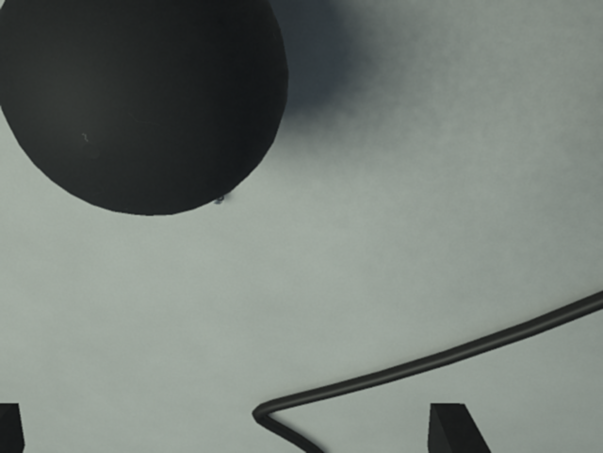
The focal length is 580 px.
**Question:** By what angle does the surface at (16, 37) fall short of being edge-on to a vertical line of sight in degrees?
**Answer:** Roughly 41 deg.

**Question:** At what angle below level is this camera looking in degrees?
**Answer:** Roughly 50 deg.

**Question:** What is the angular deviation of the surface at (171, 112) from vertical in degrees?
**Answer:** Roughly 55 deg.

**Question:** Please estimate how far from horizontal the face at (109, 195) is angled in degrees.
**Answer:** Roughly 23 deg.

